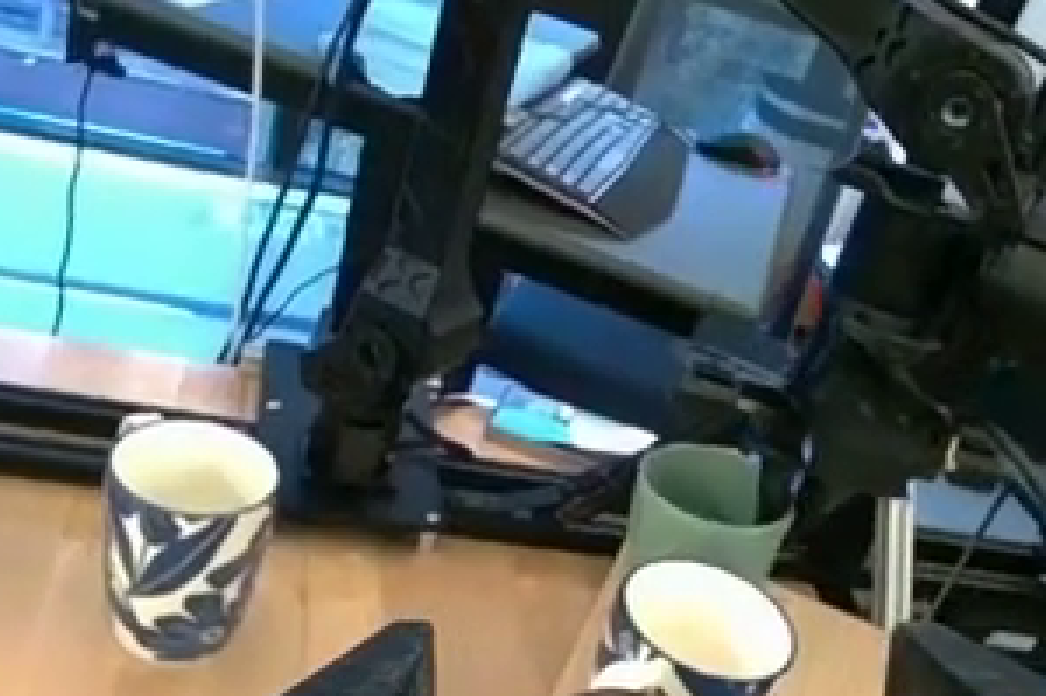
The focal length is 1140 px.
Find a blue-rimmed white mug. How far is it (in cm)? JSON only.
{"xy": [187, 466], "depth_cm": 57.5}
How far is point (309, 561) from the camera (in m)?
0.709
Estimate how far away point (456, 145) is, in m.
0.600
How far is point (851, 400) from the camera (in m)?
0.590
